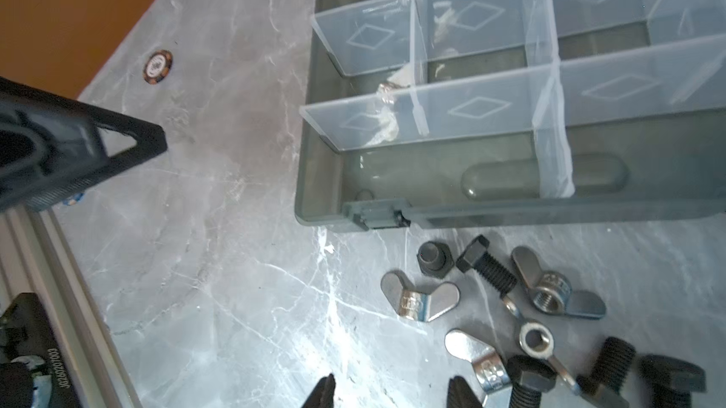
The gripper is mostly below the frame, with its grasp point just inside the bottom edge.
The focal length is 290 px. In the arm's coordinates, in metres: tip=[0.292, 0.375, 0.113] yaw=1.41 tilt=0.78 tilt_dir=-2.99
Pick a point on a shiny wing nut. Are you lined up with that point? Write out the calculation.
Shiny wing nut: pixel (421, 307)
Where the gripper would land if it went straight down: (431, 351)
Offset right in the image: about -0.002 m
Offset up in the image: about 0.025 m
Image right, in the arm's axes = (cos(yaw), sin(yaw)) = (cos(1.41), sin(1.41)) = (0.160, 0.987)
Image up, in the arm's axes = (-sin(yaw), cos(yaw)) = (-0.987, 0.160)
Move = offset right * image right + offset up * image up = -0.002 * (0.160, 0.987) + 0.025 * (-0.987, 0.160) = (-0.025, 0.002) m
Goal = tip + move = (0.292, 0.375) + (-0.025, 0.002) = (0.267, 0.377) m
Distance to move = sqrt((-0.025)^2 + 0.002^2) = 0.025 m
Lined up (within 0.02 m)? 0.025 >= 0.02, so no
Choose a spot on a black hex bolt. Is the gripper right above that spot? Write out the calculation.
Black hex bolt: pixel (676, 378)
Where the gripper would land if it went straight down: (431, 351)
Offset right in the image: about 0.116 m
Offset up in the image: about -0.005 m
Image right, in the arm's axes = (cos(yaw), sin(yaw)) = (cos(1.41), sin(1.41)) = (0.160, 0.987)
Image up, in the arm's axes = (-sin(yaw), cos(yaw)) = (-0.987, 0.160)
Move = offset right * image right + offset up * image up = 0.116 * (0.160, 0.987) + (-0.005) * (-0.987, 0.160) = (0.023, 0.114) m
Goal = tip + move = (0.292, 0.375) + (0.023, 0.114) = (0.315, 0.489) m
Distance to move = sqrt(0.023^2 + 0.114^2) = 0.116 m
Lined up (within 0.02 m)? 0.116 >= 0.02, so no
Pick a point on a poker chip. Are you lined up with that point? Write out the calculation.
Poker chip: pixel (160, 61)
Where the gripper would land if it went straight down: (431, 351)
Offset right in the image: about -0.291 m
Offset up in the image: about 0.279 m
Image right, in the arm's axes = (cos(yaw), sin(yaw)) = (cos(1.41), sin(1.41)) = (0.160, 0.987)
Image up, in the arm's axes = (-sin(yaw), cos(yaw)) = (-0.987, 0.160)
Move = offset right * image right + offset up * image up = -0.291 * (0.160, 0.987) + 0.279 * (-0.987, 0.160) = (-0.322, -0.243) m
Goal = tip + move = (0.292, 0.375) + (-0.322, -0.243) = (-0.030, 0.132) m
Distance to move = sqrt((-0.322)^2 + (-0.243)^2) = 0.403 m
Lined up (within 0.02 m)? 0.403 >= 0.02, so no
